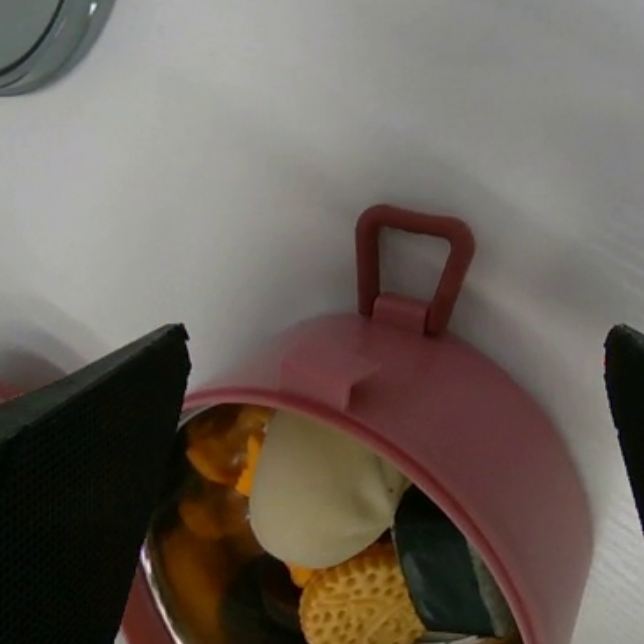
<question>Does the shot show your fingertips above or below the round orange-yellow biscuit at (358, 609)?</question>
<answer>above</answer>
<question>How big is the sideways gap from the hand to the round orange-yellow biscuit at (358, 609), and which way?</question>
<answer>0.5 inches to the left</answer>
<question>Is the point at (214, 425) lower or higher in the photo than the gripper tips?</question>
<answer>lower</answer>
